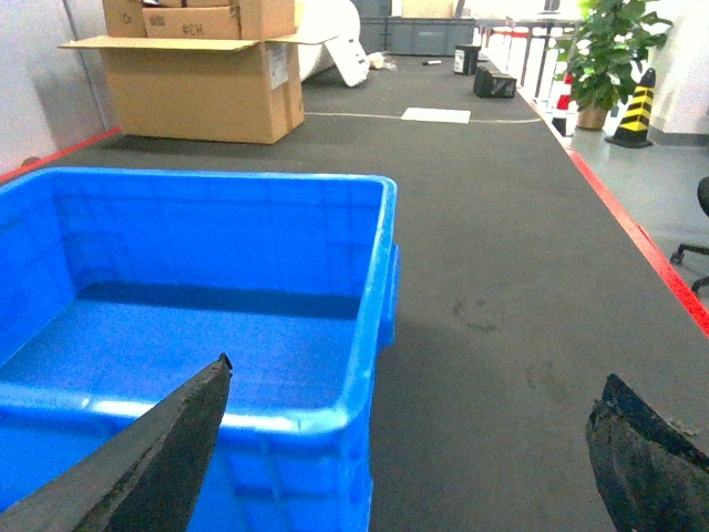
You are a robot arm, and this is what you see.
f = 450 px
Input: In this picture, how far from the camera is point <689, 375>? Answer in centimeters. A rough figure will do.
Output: Roughly 48 cm from the viewpoint.
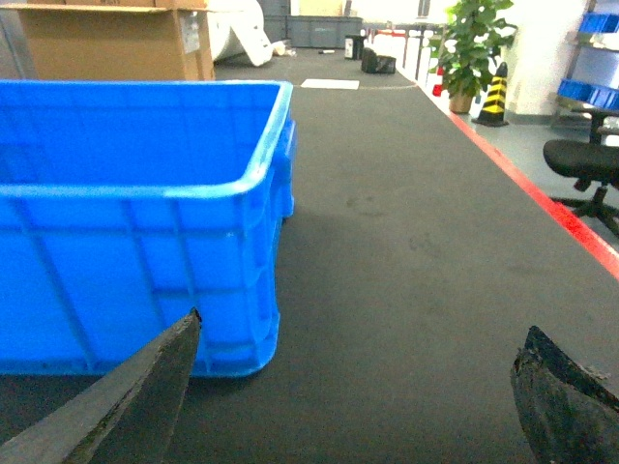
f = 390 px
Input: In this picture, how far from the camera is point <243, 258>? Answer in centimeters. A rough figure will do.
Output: Roughly 26 cm from the viewpoint.
